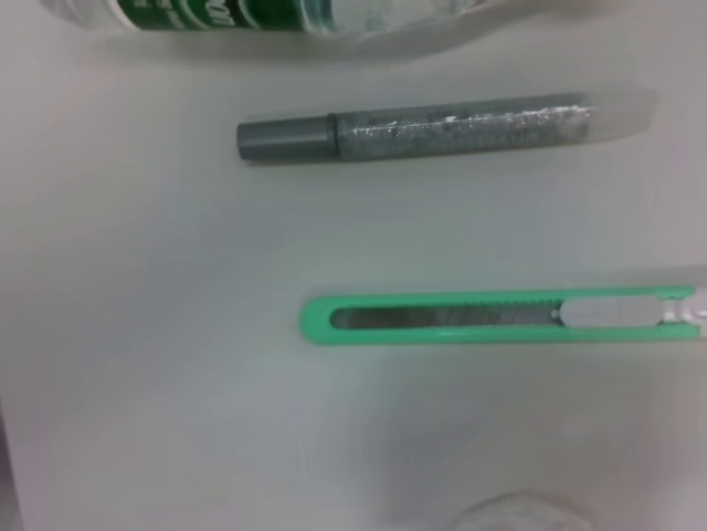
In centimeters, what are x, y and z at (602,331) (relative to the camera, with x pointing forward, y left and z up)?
(20.4, -7.3, -1.9)

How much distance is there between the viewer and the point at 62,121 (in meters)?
0.234

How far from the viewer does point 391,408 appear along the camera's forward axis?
0.675 feet

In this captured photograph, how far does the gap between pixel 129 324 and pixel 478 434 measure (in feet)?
0.381

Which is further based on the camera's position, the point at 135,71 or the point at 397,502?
the point at 135,71

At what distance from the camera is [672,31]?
0.220 metres

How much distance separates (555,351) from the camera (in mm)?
205

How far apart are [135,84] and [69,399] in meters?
0.108

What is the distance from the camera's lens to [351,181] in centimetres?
22.0

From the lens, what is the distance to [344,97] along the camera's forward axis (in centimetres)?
22.6

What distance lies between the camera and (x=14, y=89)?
23.8 cm

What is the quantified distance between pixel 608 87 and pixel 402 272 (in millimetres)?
89

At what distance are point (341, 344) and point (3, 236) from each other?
0.121 meters

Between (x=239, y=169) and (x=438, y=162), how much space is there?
0.218ft

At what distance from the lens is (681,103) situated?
0.215 meters

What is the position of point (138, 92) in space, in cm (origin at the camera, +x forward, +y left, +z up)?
(23.4, 7.7, 6.1)

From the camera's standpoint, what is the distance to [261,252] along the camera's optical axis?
21.9 cm

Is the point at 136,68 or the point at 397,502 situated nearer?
the point at 397,502

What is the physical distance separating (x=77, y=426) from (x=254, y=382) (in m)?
0.058

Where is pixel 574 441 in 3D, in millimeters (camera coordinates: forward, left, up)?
(199, -63, -52)
